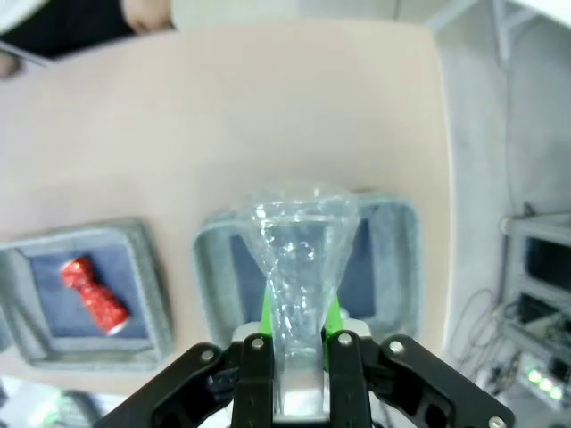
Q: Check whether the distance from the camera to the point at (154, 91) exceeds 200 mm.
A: Yes
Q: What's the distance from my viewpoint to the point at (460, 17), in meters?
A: Approx. 1.226 m
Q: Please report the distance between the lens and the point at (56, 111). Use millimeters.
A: Approx. 414 mm
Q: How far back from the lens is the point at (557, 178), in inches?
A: Approx. 54.5 in
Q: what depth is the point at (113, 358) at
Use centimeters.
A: Approx. 43.8 cm
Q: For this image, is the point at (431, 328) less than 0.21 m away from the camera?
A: No
